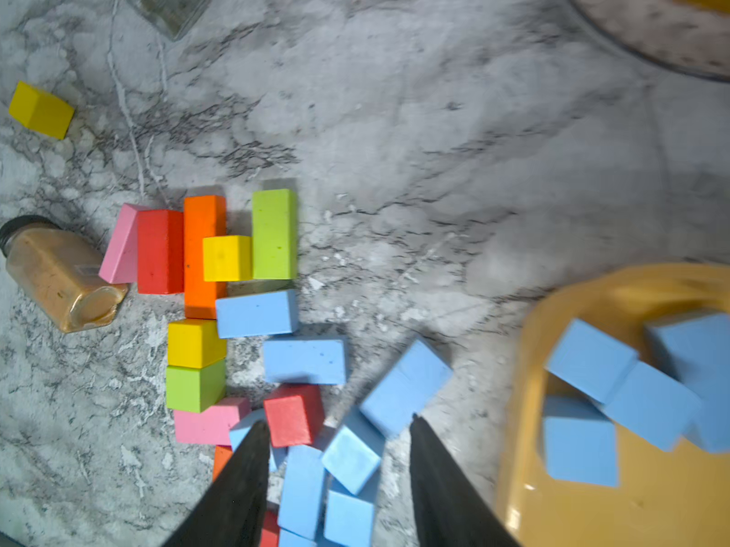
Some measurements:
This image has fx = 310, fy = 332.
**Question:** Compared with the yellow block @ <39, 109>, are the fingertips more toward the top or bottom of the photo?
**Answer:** Bottom

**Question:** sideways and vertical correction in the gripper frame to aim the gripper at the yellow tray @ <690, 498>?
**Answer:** 185 mm to the right and 88 mm down

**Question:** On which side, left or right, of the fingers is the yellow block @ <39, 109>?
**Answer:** Left

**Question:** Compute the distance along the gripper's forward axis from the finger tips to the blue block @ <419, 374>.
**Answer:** About 82 mm

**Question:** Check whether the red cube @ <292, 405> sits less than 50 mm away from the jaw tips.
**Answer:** No

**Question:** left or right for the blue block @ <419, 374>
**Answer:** Right

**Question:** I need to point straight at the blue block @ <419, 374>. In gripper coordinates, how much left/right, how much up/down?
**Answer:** 49 mm to the right and 56 mm down

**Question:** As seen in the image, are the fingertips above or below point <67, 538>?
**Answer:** Above

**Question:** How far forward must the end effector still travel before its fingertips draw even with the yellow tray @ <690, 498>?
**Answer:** About 33 mm

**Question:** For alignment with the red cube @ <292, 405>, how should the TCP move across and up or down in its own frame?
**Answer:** 33 mm to the left and 79 mm down

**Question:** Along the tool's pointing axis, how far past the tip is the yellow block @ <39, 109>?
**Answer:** About 240 mm

